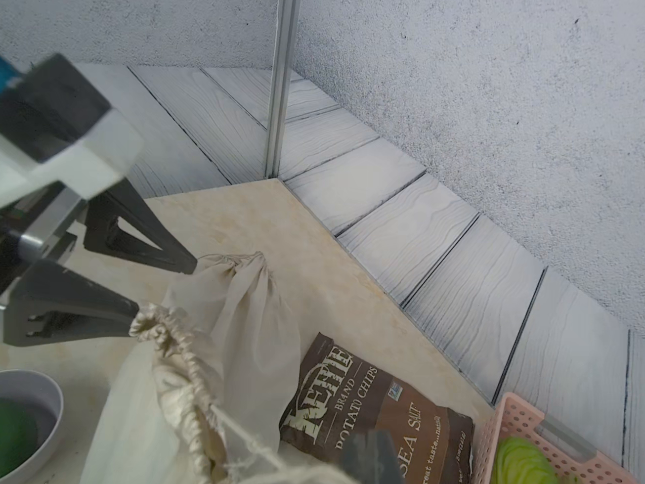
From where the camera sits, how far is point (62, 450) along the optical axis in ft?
1.100

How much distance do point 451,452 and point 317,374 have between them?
18.1cm

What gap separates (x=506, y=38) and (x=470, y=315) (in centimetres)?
50.2

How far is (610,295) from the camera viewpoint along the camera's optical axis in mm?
605

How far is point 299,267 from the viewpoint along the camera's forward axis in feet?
1.780

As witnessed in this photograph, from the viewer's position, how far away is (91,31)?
0.652 metres

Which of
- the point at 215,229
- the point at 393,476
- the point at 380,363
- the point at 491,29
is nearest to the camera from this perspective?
the point at 393,476

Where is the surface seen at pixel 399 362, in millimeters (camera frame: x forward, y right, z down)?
(477, 115, 167)

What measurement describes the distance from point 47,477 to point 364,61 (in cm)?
91.2

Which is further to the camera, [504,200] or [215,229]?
[504,200]

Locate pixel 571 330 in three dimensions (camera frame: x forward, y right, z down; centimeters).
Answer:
(55.7, 45.8, 15.2)

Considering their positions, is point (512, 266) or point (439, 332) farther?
point (512, 266)

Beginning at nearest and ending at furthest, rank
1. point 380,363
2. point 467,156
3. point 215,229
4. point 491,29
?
point 380,363
point 215,229
point 491,29
point 467,156

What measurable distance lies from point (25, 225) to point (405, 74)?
801mm

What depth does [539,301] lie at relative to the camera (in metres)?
0.584

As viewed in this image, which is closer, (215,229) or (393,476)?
(393,476)

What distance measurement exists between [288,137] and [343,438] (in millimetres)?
578

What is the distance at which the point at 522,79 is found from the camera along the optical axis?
2.015 ft

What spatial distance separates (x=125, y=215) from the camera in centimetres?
23.1

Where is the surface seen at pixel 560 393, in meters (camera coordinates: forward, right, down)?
(0.478, 0.377, 0.223)

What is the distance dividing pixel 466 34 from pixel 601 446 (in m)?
0.728

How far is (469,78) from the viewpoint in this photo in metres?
0.690

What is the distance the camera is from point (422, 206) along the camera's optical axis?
2.337 feet
